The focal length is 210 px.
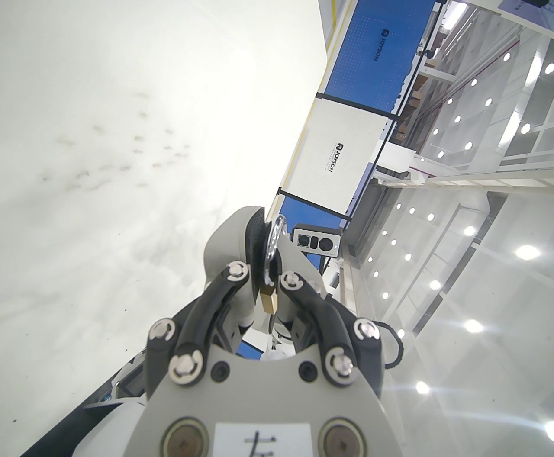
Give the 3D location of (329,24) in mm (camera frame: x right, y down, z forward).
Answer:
(632, -2165, 2057)

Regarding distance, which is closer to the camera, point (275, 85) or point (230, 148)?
point (230, 148)

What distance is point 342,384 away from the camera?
0.055m

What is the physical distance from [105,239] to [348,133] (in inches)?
111.76

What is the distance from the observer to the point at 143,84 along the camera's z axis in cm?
13.8

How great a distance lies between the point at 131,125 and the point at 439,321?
18.857 ft

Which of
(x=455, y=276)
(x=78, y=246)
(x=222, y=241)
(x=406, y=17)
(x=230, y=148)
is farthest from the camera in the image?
(x=455, y=276)

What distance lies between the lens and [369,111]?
7.834 feet

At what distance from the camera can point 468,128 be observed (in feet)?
15.125

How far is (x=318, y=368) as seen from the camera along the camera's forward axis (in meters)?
0.060

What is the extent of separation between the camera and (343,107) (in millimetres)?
2473

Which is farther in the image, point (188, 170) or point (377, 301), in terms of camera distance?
point (377, 301)

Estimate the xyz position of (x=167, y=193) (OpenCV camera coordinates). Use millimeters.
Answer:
(-105, -36, 212)

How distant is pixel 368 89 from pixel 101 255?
301.5 centimetres

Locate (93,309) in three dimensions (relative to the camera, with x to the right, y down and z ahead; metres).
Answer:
(-0.172, 0.079, 0.193)

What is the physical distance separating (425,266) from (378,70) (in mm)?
4802

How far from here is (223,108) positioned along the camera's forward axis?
0.226 meters

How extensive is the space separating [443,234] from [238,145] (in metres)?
6.316

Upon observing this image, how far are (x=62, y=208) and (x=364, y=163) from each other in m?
2.833

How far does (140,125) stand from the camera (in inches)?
5.96

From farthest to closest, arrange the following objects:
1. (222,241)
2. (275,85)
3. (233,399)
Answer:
1. (275,85)
2. (222,241)
3. (233,399)

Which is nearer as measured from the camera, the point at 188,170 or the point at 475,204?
the point at 188,170

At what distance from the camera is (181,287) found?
13.68 inches
